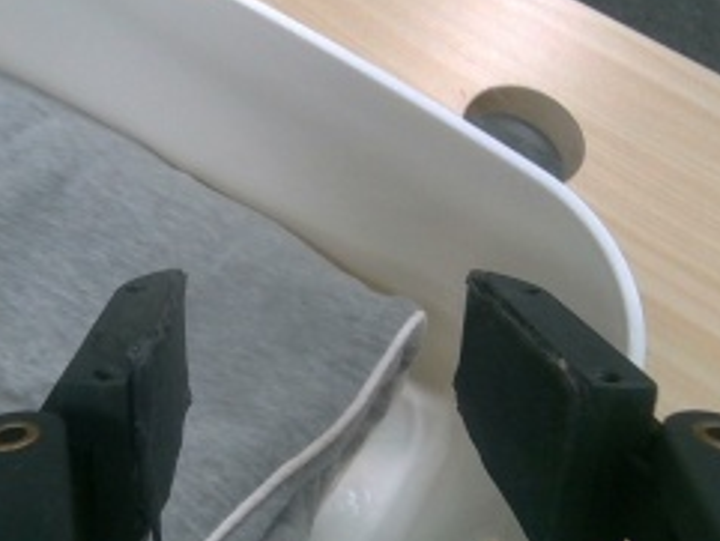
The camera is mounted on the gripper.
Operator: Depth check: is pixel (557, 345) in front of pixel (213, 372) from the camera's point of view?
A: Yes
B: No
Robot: A
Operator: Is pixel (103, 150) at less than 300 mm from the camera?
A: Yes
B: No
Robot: A
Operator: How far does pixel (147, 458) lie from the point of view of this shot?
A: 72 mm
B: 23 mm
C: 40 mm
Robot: A
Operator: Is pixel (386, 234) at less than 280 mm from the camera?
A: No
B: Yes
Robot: B
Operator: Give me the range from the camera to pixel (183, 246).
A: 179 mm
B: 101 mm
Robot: A
